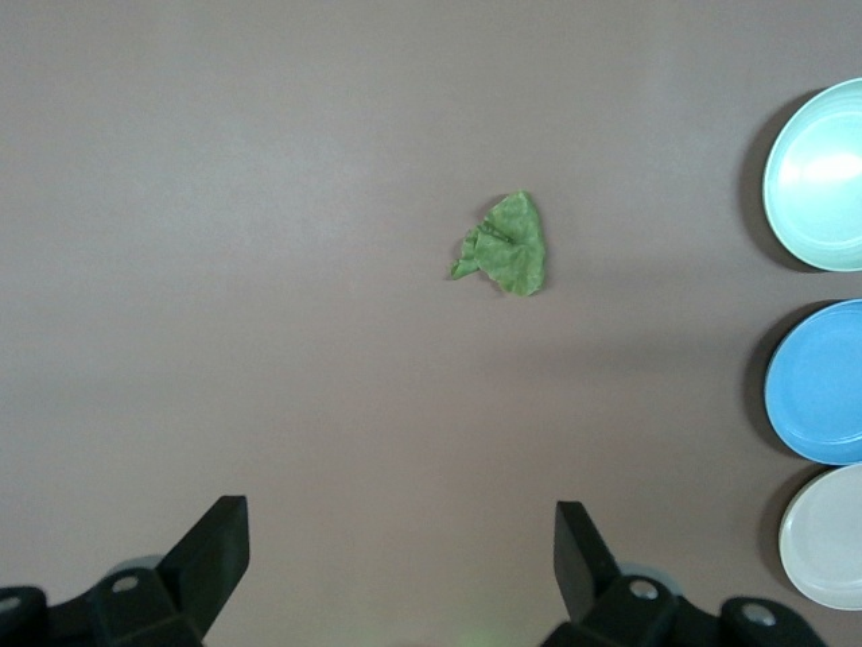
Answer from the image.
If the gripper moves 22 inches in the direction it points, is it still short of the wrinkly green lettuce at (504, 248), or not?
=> No
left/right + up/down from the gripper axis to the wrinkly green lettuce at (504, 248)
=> Right 85 millimeters, up 114 millimeters
